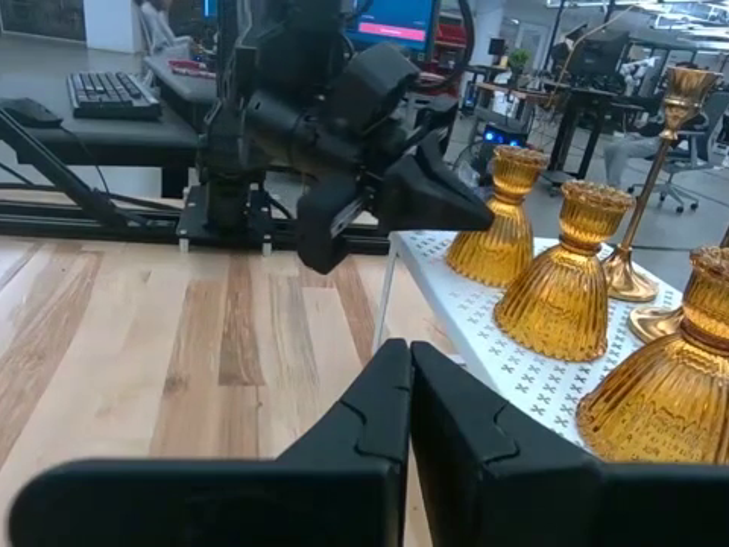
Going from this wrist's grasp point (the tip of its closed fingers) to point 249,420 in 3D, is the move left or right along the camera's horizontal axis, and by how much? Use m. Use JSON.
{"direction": "left", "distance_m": 0.101}

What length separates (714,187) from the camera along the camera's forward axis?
4.61 meters

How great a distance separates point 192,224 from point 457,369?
0.63 metres

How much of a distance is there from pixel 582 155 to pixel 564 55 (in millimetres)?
845

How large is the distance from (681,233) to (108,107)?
149.46 inches

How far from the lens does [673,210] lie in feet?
13.54

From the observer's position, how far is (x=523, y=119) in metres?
4.22

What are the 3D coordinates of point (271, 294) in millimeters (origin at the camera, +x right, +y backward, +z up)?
(-108, -572, -24)

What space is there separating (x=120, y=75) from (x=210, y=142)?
780mm

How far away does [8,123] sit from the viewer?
0.56 m

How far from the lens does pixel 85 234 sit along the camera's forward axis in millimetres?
625

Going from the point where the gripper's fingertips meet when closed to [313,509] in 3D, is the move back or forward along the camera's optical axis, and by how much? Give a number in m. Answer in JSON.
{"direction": "back", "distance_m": 0.074}

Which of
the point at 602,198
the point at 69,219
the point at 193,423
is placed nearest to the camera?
the point at 602,198

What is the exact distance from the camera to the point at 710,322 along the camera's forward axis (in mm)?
190

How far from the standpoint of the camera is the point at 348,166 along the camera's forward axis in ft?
1.11

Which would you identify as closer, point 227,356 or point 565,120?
point 227,356

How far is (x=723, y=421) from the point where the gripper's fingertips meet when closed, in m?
0.16

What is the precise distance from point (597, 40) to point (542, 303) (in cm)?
459.4

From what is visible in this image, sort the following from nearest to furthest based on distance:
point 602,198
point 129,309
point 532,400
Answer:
point 532,400 < point 602,198 < point 129,309

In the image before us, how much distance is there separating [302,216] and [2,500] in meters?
0.25

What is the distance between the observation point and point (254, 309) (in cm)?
53.6

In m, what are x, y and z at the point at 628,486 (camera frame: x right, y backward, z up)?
(0.018, -0.034, -0.015)

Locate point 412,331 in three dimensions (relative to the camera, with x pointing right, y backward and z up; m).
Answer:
(0.052, -0.542, -0.064)

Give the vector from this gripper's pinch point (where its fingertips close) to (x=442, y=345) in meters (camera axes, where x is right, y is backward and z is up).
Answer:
(0.073, -0.415, -0.058)

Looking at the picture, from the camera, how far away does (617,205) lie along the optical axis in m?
0.26

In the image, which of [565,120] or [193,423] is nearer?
[193,423]

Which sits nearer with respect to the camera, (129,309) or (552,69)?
(129,309)
